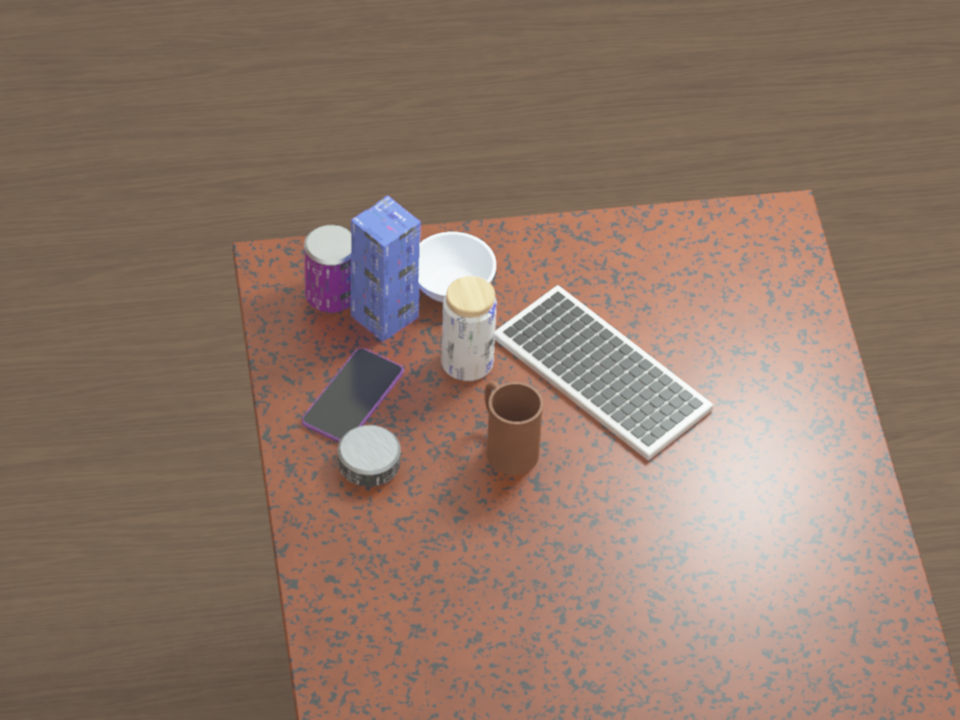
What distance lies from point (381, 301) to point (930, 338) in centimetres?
151.0

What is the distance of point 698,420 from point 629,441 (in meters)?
0.107

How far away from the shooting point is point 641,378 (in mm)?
4386

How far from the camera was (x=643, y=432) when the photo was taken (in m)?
4.324

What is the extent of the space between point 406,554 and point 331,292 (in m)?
0.435

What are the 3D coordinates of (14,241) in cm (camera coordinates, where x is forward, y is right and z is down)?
(564.4, -83.0, -21.1)

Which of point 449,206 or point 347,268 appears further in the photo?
point 449,206

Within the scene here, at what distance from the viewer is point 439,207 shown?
572.9cm

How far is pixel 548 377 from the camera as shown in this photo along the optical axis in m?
4.390

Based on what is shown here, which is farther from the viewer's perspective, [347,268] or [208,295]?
[208,295]

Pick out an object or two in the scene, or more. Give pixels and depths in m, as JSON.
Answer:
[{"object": "keyboard", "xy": [603, 372], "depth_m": 4.392}, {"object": "box", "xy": [385, 268], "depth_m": 4.320}]

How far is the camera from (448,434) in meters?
4.334

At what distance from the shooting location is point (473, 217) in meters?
5.716

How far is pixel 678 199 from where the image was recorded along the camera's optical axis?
5760mm

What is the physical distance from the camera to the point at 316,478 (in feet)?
14.034

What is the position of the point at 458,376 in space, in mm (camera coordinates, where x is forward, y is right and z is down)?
(4385, -30, 23)

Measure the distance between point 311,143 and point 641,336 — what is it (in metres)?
1.511
